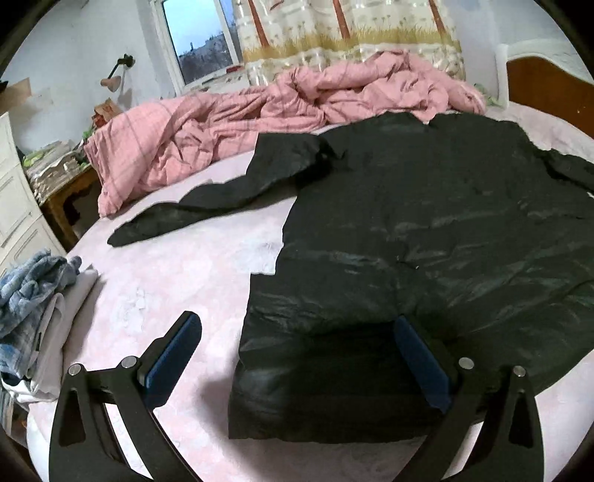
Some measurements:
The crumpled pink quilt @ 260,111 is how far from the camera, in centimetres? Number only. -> 63.8
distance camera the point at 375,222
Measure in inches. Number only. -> 7.9
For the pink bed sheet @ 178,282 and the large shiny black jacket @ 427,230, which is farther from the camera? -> pink bed sheet
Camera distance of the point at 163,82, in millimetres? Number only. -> 1056
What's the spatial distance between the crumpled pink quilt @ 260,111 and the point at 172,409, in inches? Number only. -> 30.1
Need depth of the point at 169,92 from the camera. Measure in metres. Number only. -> 1.135
